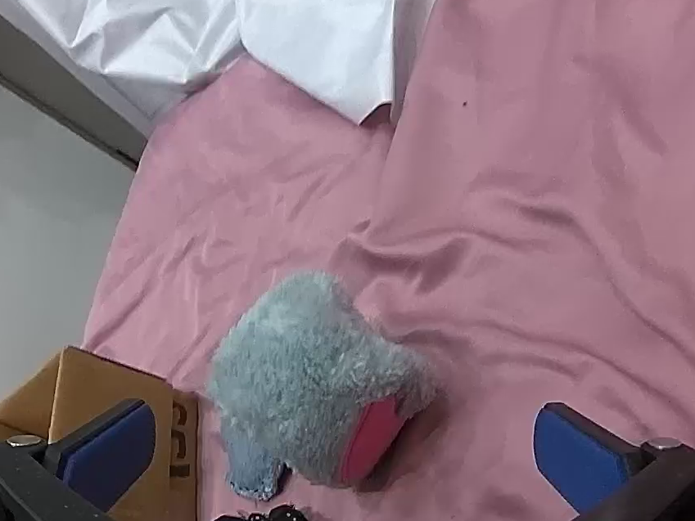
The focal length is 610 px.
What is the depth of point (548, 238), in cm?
24.1
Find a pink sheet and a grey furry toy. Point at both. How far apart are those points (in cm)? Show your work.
Pink sheet: pixel (673, 186), depth ≈ 20.4 cm
Grey furry toy: pixel (313, 392), depth ≈ 20.1 cm
Gap in the image plane ≈ 15.1 cm
Depth gap = 20.4 − 20.1 = 0.3 cm
Straight-line distance = √(gap in the image plane² + depth gap²) = √(15.1² + 0.3²) = 15.1 cm
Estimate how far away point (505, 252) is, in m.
0.255
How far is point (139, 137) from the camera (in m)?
1.549
